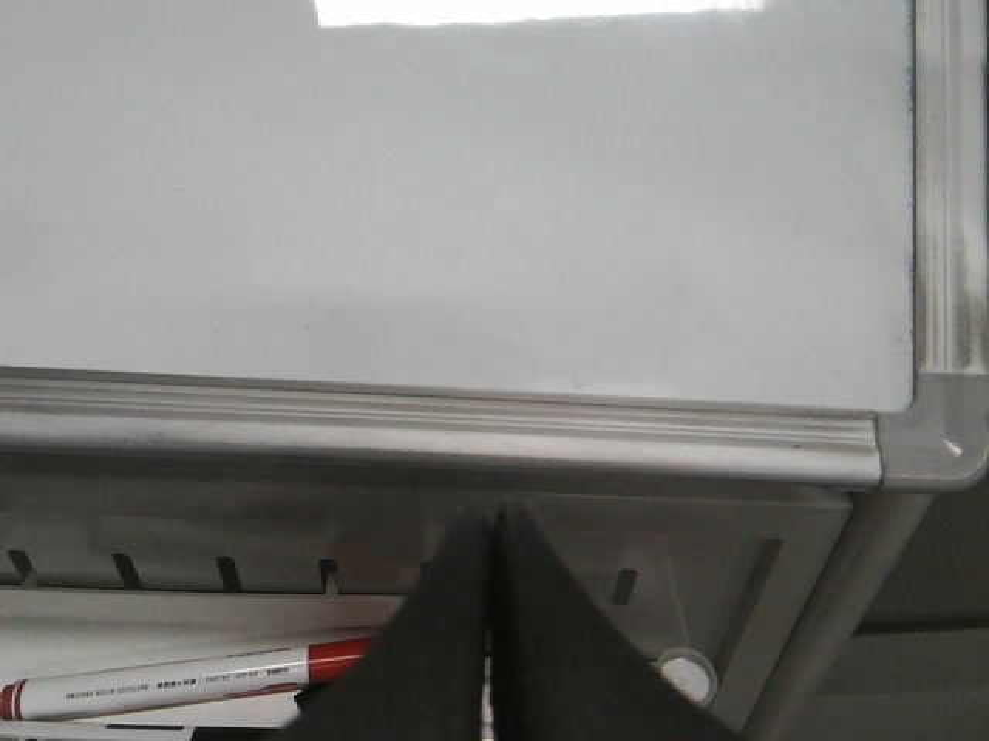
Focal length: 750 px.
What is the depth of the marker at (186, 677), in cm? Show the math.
True size ≈ 1.5 cm
Endpoints: (184, 661), (189, 702)
Size in pixels = √((189 - 184)² + (702 - 661)²) = 41 px
Distance = focal length × true size / size in pixels = 750 × 1.5 / 41 = 27.4 cm
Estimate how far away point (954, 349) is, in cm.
19.8
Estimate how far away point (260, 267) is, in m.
0.199
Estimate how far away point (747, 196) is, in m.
0.203
